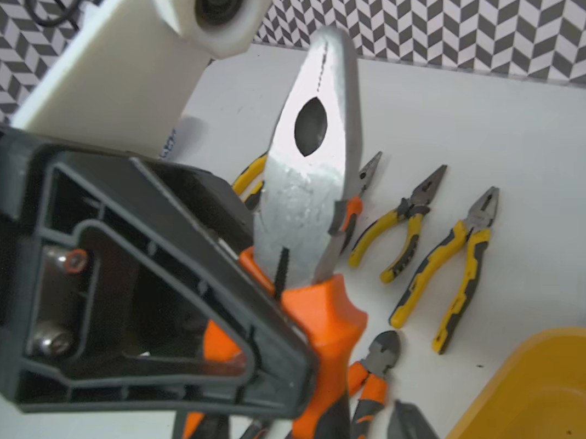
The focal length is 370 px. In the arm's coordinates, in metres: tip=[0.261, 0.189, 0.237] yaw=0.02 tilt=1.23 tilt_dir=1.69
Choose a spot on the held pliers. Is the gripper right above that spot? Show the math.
Held pliers: at (309, 182)
Spot straight below the gripper: (288, 415)
Offset right in the picture ≈ 0.017 m
Offset up in the picture ≈ 0.035 m
Picture right, in the arm's axes = (cos(yaw), sin(yaw)) = (cos(0.02), sin(0.02)) = (1.000, 0.020)
Picture up, in the arm's axes = (-sin(yaw), cos(yaw)) = (-0.020, 1.000)
Move = offset right · picture right + offset up · picture up = 0.017 · (1.000, 0.020) + 0.035 · (-0.020, 1.000) = (0.016, 0.035) m
Target = tip + move = (0.261, 0.189) + (0.016, 0.035) = (0.277, 0.224) m
Length of the move = √(0.016² + 0.035²) = 0.038 m
Lined up (within 0.02 m)? 0.038 ≥ 0.02, so no
